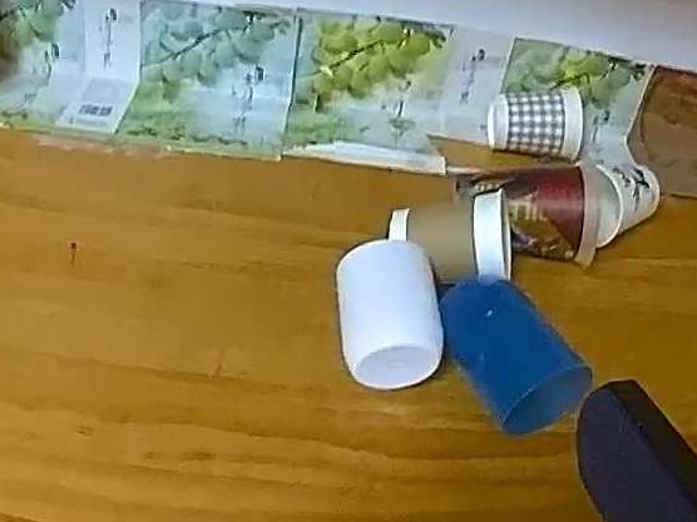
[request] Give your best guess for how wide the white cup at (389, 322) is. [cm] A rough figure will do. Don't use digits.
[reply] six centimetres
